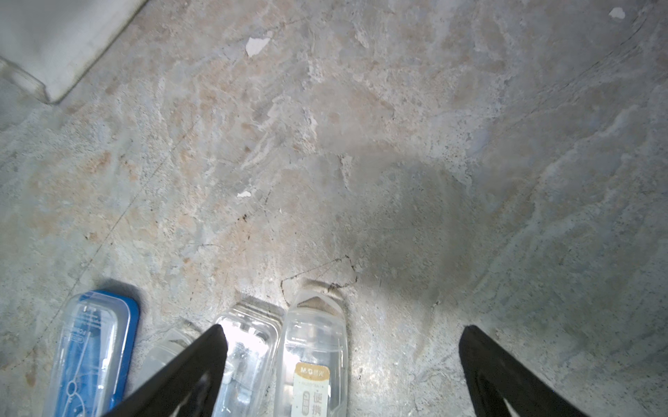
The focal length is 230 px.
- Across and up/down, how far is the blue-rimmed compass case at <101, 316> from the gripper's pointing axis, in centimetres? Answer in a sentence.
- The sideways and vertical offset from the gripper's axis to the blue-rimmed compass case at <101, 316> is 17.7 cm left and 5.7 cm down.
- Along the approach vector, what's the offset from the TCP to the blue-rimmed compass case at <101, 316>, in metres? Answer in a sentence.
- Along the gripper's pointing direction, the blue-rimmed compass case at <101, 316> lies ahead of the fingertips by 0.057 m.
